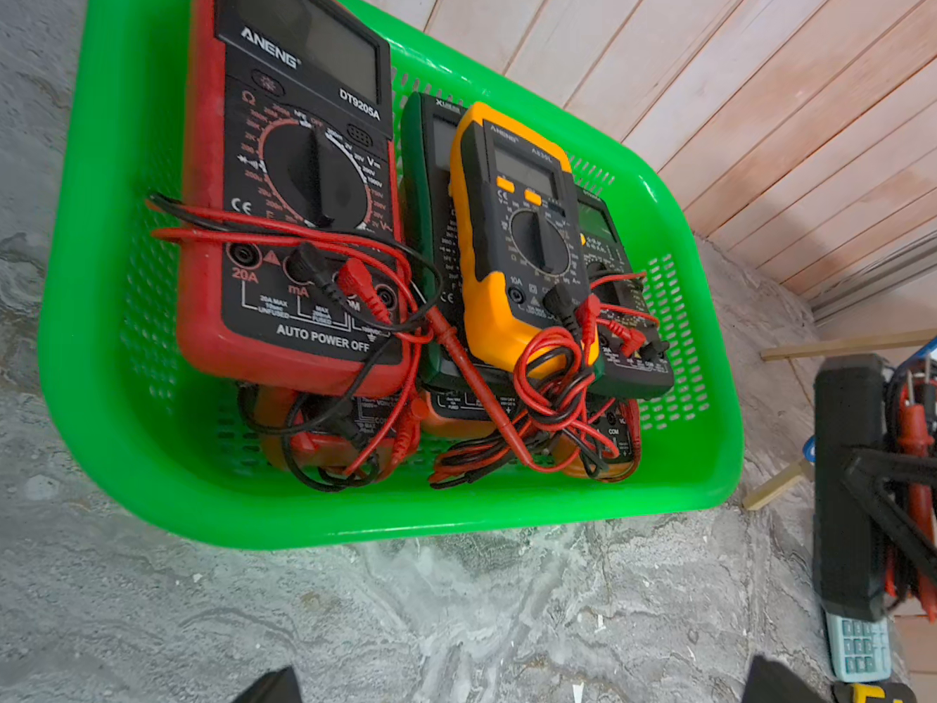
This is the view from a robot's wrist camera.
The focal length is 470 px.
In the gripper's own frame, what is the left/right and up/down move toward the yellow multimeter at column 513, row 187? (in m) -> Shift 0.004 m to the left and 0.076 m up.
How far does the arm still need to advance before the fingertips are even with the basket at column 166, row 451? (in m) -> Looks like 0.076 m.
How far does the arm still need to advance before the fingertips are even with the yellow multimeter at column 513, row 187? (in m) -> Looks like 0.197 m.
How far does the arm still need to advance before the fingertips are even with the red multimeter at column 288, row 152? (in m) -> Looks like 0.151 m.
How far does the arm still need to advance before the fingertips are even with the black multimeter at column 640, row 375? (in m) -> Looks like 0.213 m.
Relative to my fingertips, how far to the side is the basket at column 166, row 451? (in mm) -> 121 mm to the left, more or less.
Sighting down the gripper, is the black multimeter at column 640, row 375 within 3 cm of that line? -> No.
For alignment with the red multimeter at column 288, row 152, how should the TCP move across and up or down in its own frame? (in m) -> The in-plane displacement from the gripper axis to the red multimeter at column 288, row 152 amounts to 0.093 m to the left and 0.091 m up.
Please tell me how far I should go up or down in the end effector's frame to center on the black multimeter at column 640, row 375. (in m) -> The up/down offset of the black multimeter at column 640, row 375 from the tool axis, in gripper coordinates, is 0.025 m down.
